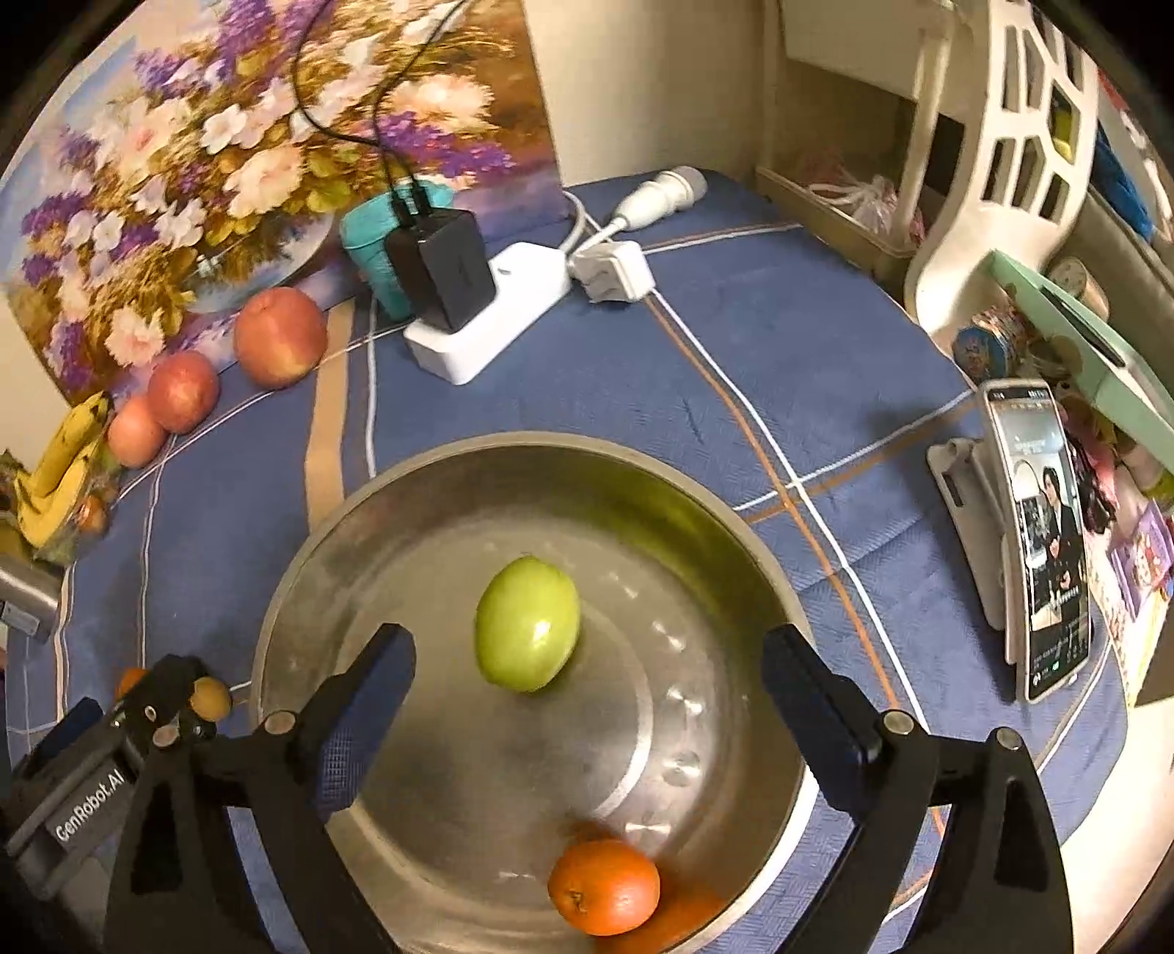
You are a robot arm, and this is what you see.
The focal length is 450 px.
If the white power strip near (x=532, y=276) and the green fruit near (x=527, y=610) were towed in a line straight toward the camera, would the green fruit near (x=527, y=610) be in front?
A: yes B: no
A
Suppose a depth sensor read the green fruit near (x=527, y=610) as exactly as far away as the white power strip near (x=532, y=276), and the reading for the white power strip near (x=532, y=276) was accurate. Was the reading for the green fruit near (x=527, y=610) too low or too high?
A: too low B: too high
B
